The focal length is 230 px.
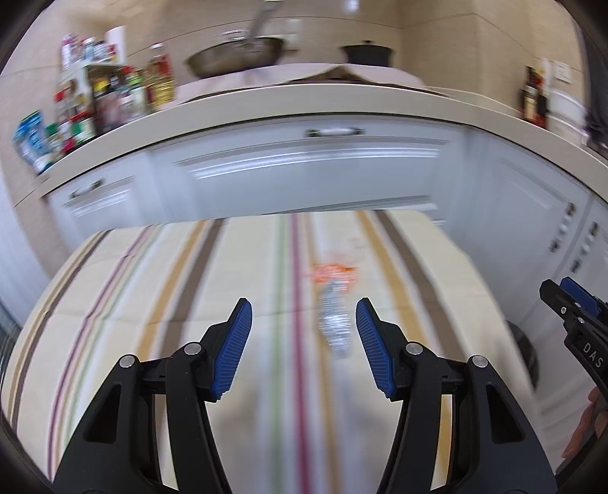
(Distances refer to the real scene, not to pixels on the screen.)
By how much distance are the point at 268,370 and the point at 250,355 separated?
0.083 ft

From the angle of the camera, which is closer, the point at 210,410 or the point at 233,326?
the point at 233,326

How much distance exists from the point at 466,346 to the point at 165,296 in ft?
1.183

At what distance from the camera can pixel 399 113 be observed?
42.9 cm

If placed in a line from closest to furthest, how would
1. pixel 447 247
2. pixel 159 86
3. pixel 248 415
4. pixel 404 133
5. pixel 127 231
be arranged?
pixel 248 415
pixel 447 247
pixel 127 231
pixel 404 133
pixel 159 86

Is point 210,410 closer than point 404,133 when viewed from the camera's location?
Yes

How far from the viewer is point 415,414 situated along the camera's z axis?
46 mm

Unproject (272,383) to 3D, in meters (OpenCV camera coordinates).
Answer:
(-0.029, 0.121, 0.180)

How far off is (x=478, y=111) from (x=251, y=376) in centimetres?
73.3

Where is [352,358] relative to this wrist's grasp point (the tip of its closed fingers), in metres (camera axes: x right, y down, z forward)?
(0.044, 0.068, 0.064)

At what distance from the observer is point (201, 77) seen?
506 millimetres

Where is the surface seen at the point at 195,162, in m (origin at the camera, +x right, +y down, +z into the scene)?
(-0.233, -0.176, 0.438)

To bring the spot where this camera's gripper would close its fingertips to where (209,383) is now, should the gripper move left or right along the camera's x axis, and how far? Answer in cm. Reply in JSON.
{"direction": "left", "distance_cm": 3.0}

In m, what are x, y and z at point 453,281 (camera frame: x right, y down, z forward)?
(0.192, 0.046, 0.257)

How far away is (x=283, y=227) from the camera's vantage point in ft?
1.252

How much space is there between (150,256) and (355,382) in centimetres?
36.0

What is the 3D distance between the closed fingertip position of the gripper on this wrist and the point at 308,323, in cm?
11.0

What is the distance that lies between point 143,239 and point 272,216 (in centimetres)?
26.1

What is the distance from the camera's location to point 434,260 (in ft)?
0.961

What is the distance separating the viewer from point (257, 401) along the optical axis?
0.543 ft

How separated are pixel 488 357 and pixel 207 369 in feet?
0.829

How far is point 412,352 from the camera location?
72 millimetres

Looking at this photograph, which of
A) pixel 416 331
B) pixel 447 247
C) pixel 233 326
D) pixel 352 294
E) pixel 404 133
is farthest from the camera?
pixel 404 133

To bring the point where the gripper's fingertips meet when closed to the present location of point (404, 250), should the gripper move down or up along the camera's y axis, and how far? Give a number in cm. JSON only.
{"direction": "up", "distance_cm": 2.8}

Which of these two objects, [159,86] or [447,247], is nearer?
[447,247]

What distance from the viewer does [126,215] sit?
44.5 centimetres

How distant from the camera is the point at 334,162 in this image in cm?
49.8
